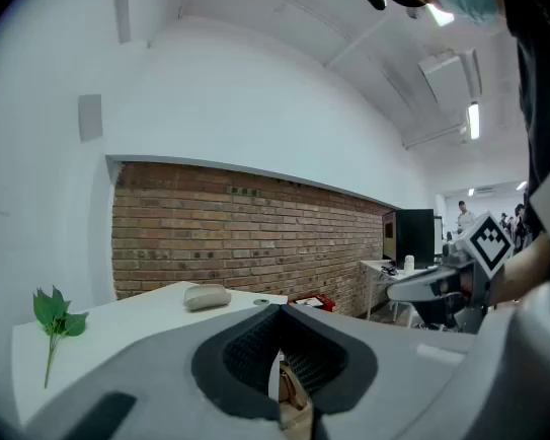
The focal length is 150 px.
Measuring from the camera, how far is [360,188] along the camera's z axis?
4.578 ft

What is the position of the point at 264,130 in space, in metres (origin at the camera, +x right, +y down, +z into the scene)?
(-0.071, -0.613, 0.972)

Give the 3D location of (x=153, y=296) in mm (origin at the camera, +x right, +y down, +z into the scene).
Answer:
(-527, 320, 513)

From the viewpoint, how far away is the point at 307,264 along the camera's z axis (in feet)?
3.85

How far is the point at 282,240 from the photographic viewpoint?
109.4 centimetres

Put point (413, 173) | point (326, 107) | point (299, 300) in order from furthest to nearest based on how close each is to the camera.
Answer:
1. point (413, 173)
2. point (326, 107)
3. point (299, 300)

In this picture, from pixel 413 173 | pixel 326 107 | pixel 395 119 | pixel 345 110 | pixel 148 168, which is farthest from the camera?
pixel 413 173

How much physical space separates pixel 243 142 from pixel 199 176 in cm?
34.5

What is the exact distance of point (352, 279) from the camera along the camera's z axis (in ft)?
4.65

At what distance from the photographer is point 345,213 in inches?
57.38

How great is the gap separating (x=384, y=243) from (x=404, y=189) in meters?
1.52

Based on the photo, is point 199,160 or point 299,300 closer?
point 199,160

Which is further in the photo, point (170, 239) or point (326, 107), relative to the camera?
point (326, 107)

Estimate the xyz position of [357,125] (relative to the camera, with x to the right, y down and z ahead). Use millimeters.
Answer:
(982, -1169, 1579)

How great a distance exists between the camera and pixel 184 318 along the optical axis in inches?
15.28

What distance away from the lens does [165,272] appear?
0.74 m

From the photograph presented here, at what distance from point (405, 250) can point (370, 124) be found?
5.994ft

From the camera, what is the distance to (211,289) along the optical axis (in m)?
0.51

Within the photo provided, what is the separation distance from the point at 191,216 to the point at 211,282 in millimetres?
411

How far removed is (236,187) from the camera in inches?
38.92

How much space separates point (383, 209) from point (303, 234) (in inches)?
58.34

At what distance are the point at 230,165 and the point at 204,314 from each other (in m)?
0.77
